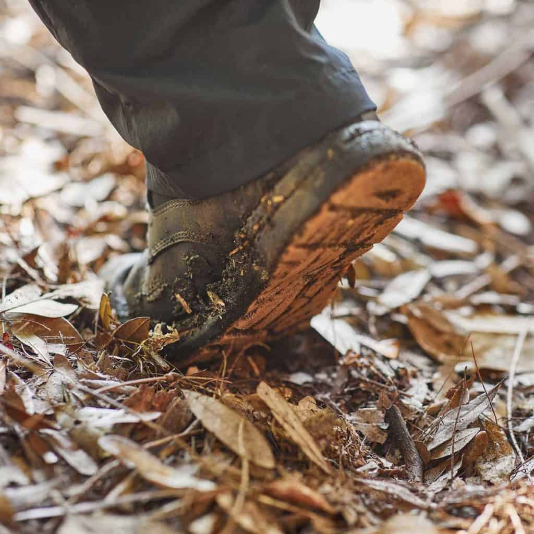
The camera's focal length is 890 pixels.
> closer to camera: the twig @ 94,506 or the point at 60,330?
the twig @ 94,506
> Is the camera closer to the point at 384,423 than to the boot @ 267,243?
no
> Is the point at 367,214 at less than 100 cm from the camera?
yes
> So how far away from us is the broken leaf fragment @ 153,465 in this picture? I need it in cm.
about 50.3 cm
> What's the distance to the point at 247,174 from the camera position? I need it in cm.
about 55.9 cm
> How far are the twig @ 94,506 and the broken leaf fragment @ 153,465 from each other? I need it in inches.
about 1.6 in
